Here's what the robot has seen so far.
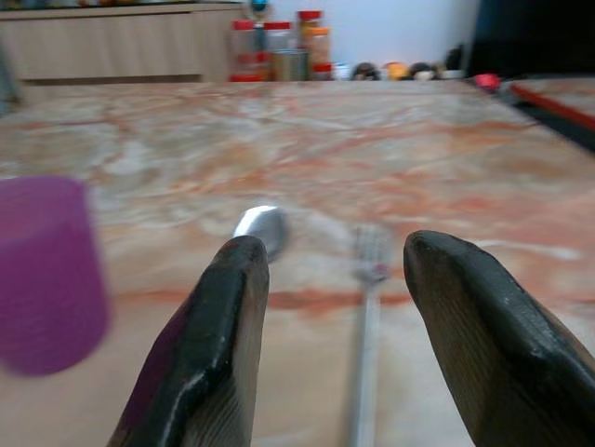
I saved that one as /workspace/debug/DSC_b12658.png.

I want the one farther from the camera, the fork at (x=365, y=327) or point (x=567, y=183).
point (x=567, y=183)
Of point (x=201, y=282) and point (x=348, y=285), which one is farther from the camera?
point (x=348, y=285)
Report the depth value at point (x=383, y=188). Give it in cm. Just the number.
37.2
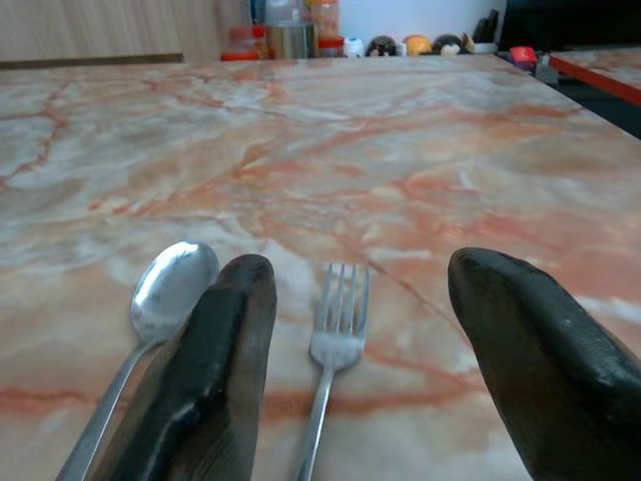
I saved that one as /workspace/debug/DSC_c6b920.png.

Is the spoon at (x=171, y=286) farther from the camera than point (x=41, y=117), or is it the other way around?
point (x=41, y=117)
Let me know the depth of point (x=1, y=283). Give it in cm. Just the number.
23.5
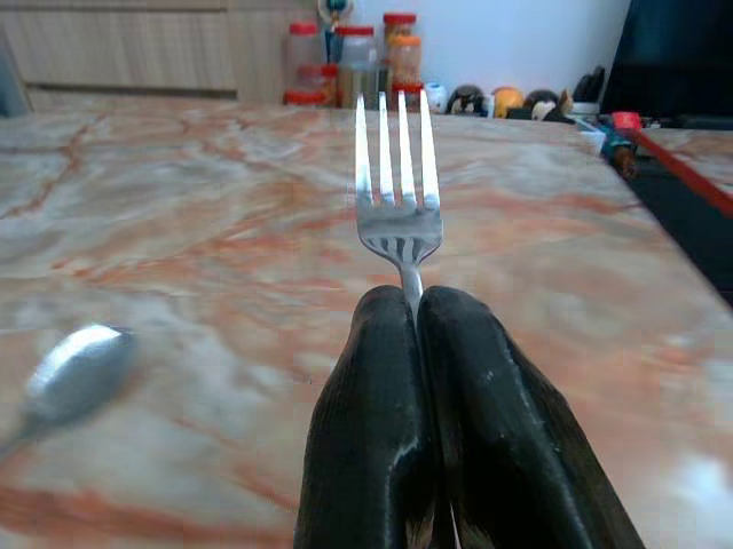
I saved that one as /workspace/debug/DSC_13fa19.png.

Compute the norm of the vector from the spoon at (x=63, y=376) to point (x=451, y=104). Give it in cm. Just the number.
132.1
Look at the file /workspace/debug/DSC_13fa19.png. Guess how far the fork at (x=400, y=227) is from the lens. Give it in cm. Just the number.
12.8
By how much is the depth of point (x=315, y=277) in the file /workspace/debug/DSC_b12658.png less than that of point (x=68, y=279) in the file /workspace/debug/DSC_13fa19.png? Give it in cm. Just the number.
6.9
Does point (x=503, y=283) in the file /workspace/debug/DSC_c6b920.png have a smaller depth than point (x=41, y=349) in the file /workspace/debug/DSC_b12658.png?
yes
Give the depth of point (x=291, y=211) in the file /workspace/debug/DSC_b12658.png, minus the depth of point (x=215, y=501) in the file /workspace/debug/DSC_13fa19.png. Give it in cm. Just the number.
15.2
